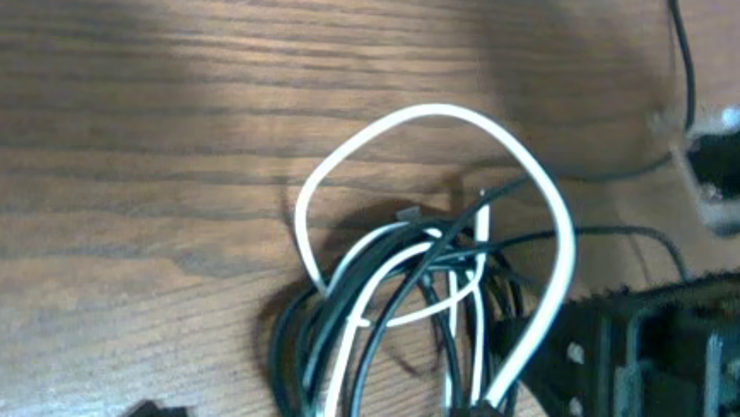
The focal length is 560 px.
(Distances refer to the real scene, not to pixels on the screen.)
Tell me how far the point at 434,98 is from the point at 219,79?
10.8 centimetres

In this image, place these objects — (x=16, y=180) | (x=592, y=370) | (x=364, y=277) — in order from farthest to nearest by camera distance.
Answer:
(x=364, y=277) → (x=592, y=370) → (x=16, y=180)

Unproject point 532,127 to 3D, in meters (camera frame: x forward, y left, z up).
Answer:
(0.312, -0.086, 0.043)

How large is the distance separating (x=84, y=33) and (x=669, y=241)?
0.350m

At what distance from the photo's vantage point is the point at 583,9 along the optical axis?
352 millimetres

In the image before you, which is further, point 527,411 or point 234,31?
point 527,411

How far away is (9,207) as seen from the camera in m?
0.165

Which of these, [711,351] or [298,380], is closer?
[711,351]

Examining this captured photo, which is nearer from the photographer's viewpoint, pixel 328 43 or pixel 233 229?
pixel 233 229

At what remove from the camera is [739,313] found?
183 mm

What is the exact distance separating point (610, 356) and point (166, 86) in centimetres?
18.0

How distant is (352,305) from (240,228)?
5.2cm

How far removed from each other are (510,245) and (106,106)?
0.199 meters

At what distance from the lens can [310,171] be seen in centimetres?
22.9

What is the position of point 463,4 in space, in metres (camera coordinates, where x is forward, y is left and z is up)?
(0.295, -0.047, 0.104)

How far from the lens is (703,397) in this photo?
0.173m

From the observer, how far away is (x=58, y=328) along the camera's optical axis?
0.552 feet

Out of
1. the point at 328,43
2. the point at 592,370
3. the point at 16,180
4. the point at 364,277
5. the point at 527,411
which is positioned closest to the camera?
the point at 16,180

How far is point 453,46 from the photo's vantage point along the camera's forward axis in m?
0.286

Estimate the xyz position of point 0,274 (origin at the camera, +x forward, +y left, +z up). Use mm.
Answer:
(161, 115, -20)

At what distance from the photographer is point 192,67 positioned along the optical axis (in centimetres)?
20.6

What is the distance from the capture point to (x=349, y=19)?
25.2 cm

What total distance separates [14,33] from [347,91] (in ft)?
0.423
